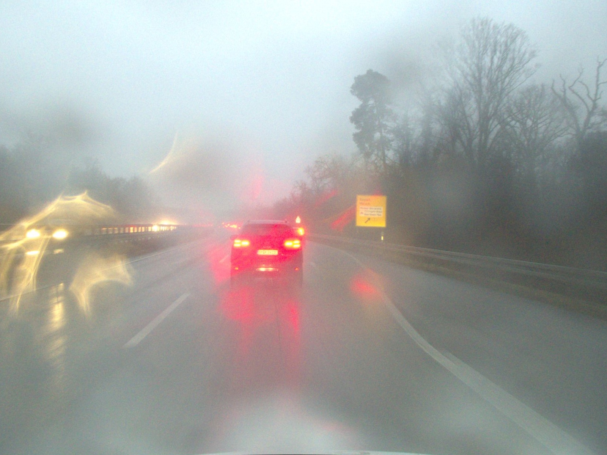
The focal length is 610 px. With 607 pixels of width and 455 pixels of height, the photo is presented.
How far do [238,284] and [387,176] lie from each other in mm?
32501

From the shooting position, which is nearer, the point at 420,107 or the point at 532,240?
the point at 532,240

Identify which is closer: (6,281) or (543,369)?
(543,369)

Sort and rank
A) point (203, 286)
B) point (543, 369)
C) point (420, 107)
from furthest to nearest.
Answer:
point (420, 107)
point (203, 286)
point (543, 369)

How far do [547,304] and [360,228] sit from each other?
3260 centimetres

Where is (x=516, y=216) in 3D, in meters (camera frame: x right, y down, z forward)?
(10.62, -0.52, 30.85)

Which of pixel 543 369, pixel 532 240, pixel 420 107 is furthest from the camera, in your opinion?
pixel 420 107

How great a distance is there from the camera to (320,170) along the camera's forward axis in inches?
1784

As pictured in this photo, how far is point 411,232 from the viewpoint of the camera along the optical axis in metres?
45.1

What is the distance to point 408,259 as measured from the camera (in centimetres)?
4505

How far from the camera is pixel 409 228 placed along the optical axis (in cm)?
4508

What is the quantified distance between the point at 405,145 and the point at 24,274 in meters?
32.9

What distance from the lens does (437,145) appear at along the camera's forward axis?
44.5m

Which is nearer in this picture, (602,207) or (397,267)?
(602,207)

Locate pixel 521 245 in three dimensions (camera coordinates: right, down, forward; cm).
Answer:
(1047, 81, 2969)

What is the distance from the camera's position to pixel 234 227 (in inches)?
547

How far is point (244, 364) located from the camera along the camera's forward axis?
6.67 metres

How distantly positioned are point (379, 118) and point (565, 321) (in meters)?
35.6

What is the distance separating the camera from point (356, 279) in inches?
1788

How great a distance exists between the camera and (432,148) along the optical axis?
146ft

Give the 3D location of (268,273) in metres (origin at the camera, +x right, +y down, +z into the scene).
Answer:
(-0.81, 1.01, 14.03)

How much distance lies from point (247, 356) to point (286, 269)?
280 inches

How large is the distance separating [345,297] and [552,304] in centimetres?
3277
